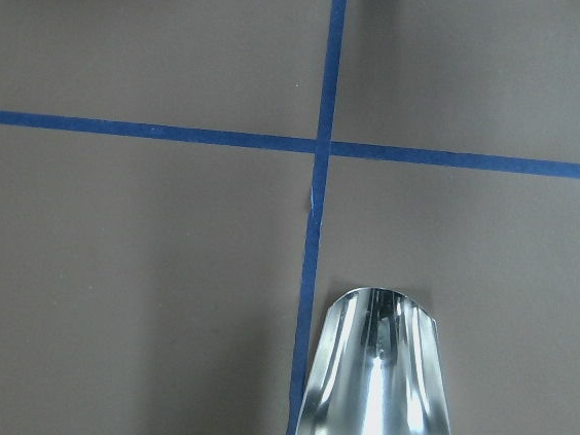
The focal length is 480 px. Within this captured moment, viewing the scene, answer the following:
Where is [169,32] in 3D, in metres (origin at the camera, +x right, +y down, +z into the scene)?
(-0.087, -0.134, 0.342)

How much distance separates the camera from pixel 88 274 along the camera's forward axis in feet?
1.151

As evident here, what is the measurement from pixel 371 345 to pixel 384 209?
0.303 ft

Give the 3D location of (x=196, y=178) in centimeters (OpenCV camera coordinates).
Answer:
(-6.7, -2.8, 34.2)

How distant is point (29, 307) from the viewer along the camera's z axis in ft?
1.166

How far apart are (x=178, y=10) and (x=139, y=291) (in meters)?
0.205

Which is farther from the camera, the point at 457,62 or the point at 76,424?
the point at 76,424

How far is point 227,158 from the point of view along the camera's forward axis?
340mm

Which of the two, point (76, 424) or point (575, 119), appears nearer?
point (575, 119)

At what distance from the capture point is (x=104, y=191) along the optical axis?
1.144ft

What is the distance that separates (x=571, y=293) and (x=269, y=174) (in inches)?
8.74

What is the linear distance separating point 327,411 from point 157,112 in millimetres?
238

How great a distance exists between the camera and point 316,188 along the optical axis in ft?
1.100

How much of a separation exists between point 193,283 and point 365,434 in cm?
15.4

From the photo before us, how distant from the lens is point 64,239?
35.2 cm

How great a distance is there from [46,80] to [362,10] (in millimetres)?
235

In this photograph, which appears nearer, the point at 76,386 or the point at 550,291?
the point at 550,291

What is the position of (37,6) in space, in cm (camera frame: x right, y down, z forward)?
(-18.7, -15.6, 35.0)

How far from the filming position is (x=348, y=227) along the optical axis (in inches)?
13.14

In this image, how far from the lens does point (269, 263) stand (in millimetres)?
339

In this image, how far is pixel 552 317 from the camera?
32.3 centimetres
